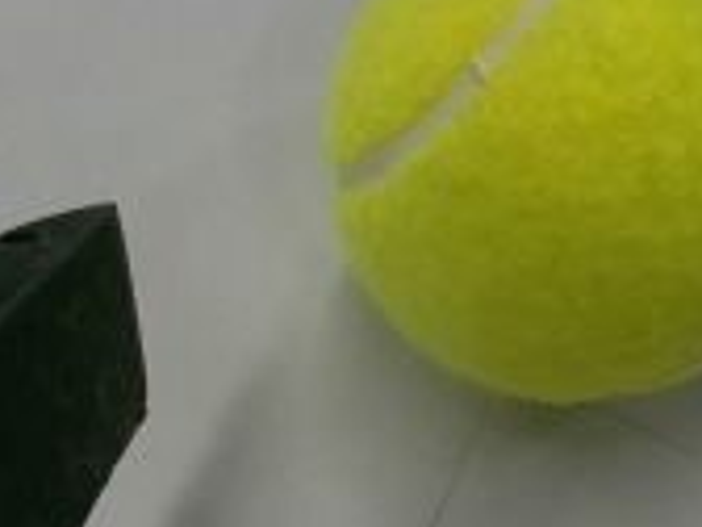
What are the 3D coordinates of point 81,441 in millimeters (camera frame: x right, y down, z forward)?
(-26, 17, 90)

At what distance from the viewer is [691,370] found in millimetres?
110

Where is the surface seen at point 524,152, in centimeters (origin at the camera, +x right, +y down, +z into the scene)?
(1.8, -1.2, 9.5)

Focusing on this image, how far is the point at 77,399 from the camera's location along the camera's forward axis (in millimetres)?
89

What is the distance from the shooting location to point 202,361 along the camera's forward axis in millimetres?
139

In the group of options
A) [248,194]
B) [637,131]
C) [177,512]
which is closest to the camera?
[637,131]

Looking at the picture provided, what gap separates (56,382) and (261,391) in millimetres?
54

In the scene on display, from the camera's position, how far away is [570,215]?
0.310ft

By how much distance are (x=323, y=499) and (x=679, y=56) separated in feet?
0.25

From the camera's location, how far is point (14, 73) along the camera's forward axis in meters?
0.16

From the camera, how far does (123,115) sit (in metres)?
0.16

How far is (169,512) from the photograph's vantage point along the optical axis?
0.415ft

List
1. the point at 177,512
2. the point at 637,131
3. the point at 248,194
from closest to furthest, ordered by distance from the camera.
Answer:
the point at 637,131 → the point at 177,512 → the point at 248,194

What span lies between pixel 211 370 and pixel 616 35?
0.08 meters

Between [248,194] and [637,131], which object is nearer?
[637,131]

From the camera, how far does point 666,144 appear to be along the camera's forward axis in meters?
0.09

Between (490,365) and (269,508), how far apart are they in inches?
1.57

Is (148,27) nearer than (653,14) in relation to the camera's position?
No

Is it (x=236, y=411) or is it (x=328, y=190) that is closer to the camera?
(x=236, y=411)

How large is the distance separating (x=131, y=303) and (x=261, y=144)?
0.07 meters

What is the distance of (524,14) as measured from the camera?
0.10m

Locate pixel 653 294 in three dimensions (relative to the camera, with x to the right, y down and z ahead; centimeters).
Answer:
(3.4, 0.3, 9.7)

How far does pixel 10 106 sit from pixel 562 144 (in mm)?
104
